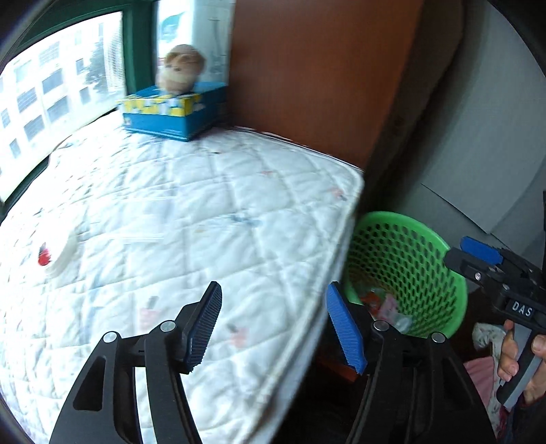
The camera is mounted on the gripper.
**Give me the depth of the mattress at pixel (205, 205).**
25.2 cm

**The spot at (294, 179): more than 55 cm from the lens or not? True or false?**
false

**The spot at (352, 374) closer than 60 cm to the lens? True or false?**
true

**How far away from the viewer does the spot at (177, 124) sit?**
30.8 cm

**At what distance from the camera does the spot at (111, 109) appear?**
45.6 cm

